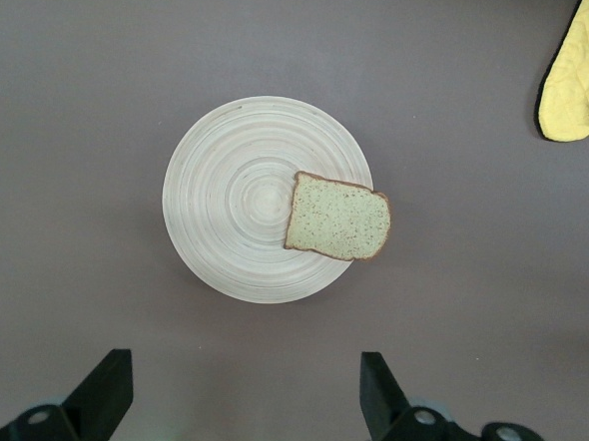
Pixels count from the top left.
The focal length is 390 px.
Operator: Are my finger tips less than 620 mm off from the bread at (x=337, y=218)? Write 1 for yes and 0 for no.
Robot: 1
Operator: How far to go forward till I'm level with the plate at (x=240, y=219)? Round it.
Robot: Close to 0.42 m.
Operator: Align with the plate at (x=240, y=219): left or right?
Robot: Left, as far as I can tell.
